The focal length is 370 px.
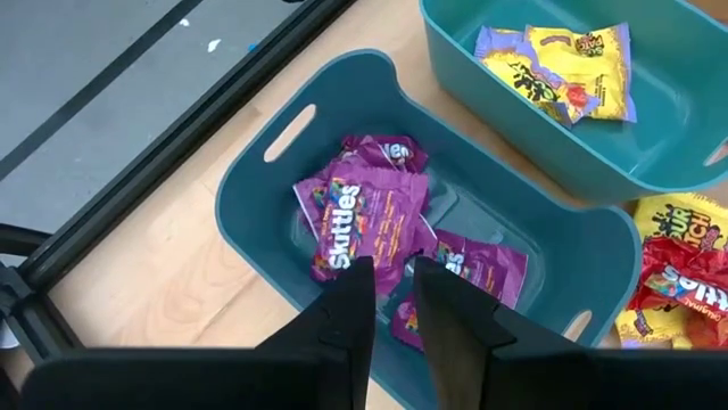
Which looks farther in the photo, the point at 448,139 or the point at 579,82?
the point at 579,82

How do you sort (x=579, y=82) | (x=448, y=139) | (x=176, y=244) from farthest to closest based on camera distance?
(x=176, y=244)
(x=579, y=82)
(x=448, y=139)

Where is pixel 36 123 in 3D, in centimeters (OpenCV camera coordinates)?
(-124.3, -32.1, 137.4)

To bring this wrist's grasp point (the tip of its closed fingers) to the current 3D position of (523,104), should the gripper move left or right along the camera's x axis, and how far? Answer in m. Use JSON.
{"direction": "right", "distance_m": 0.079}

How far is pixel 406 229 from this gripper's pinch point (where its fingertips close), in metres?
0.125

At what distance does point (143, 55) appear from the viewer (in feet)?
4.602

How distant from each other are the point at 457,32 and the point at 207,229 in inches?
10.00

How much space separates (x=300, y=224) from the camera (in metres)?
0.273

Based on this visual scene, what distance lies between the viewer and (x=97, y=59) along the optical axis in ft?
4.659

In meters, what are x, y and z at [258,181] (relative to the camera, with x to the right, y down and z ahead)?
(-0.069, -0.017, 0.233)

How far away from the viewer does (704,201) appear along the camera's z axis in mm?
248

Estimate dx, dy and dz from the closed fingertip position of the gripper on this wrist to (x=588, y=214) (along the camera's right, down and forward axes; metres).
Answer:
(0.113, -0.016, 0.093)

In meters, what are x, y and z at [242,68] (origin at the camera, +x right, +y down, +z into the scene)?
(-0.103, -0.116, 0.303)

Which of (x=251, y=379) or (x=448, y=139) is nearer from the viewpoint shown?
(x=251, y=379)

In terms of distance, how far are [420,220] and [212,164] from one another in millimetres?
177

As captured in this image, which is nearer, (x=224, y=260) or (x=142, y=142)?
(x=224, y=260)

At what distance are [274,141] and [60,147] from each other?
1529mm

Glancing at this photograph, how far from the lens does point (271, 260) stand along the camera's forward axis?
21.9cm

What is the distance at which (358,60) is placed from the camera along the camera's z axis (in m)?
0.223

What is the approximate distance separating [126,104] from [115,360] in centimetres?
162.7

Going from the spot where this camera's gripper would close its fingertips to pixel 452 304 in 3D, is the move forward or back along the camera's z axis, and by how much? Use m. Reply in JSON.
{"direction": "back", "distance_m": 0.036}

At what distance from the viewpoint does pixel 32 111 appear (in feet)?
4.558

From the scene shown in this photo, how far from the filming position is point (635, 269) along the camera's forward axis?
0.177 metres

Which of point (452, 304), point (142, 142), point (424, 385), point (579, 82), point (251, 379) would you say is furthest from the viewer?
point (142, 142)

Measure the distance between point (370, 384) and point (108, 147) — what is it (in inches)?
57.20

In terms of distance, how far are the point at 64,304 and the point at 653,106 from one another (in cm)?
47.3

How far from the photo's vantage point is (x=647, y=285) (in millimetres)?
220
